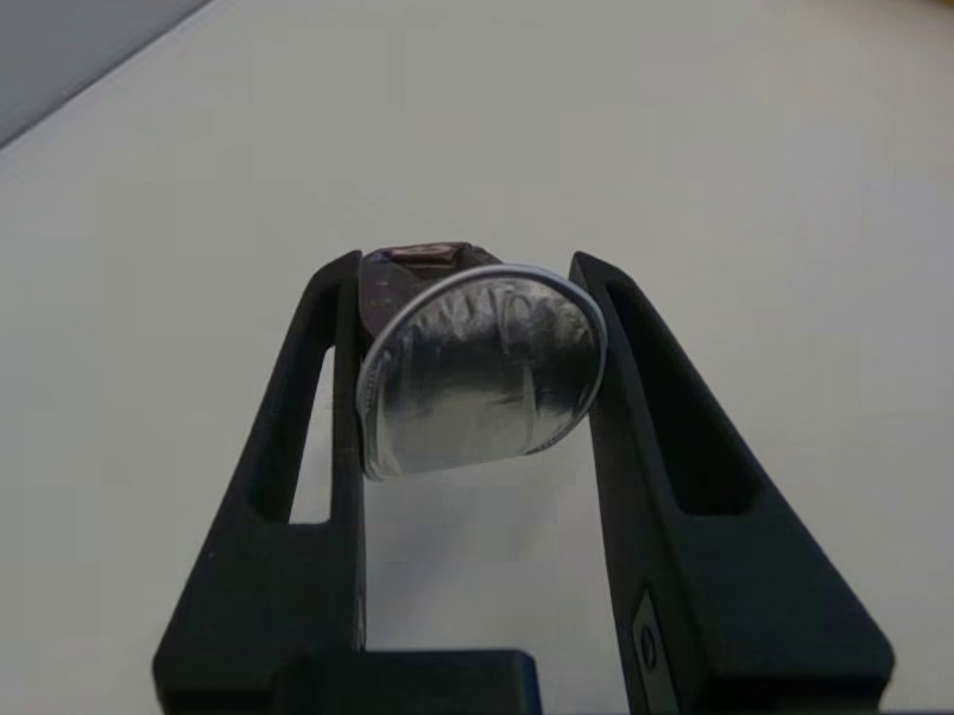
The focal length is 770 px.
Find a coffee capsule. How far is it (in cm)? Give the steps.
Location: (480, 372)
Edges: (358, 386), (607, 342)
Apparent size = sqrt((607 - 358)^2 + (386 - 342)^2) = 253 px
Real size: about 3.2 cm
Distance from the camera = focal length * real size / apparent size = 770 * 3.2 / 253 = 9.7 cm
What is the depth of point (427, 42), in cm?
22.7
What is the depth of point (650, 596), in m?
0.078
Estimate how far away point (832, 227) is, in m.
0.187
